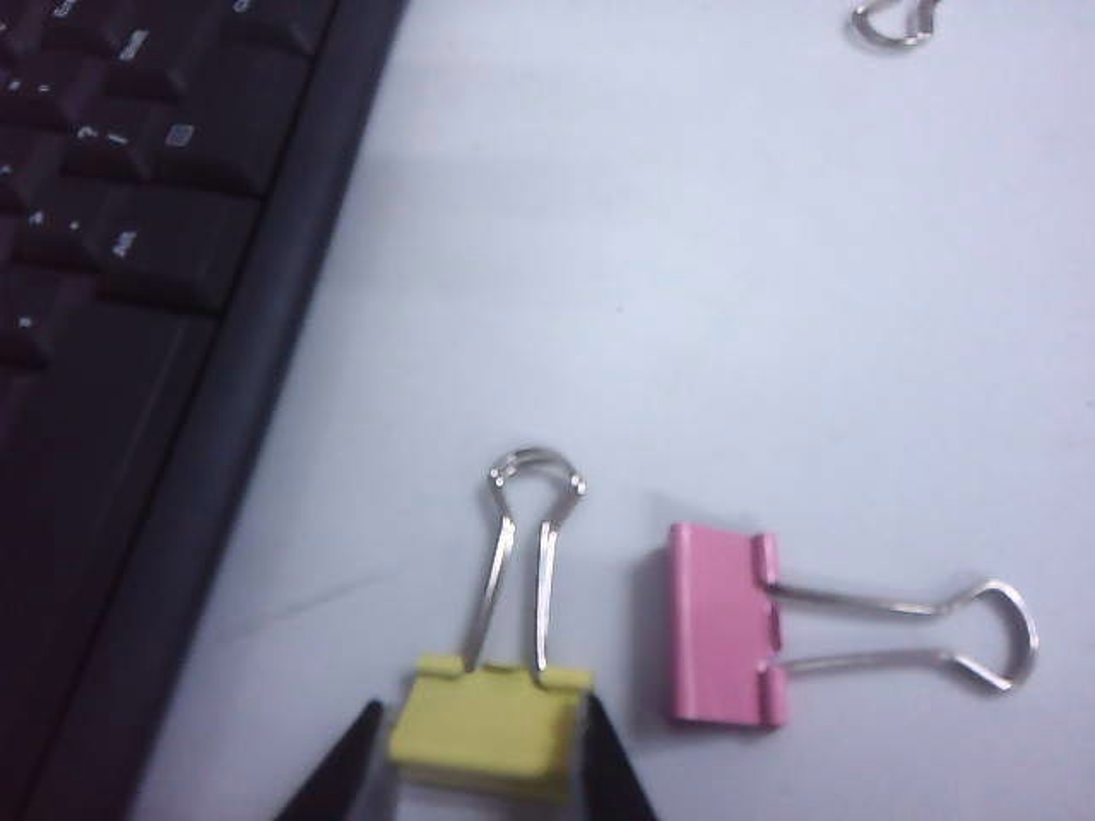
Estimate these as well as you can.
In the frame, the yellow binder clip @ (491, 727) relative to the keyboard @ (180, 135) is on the right.
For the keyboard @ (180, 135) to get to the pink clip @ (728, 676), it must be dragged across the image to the right.
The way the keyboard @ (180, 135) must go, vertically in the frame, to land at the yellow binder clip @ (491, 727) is down.
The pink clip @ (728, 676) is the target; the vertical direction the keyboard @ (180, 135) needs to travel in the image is down.
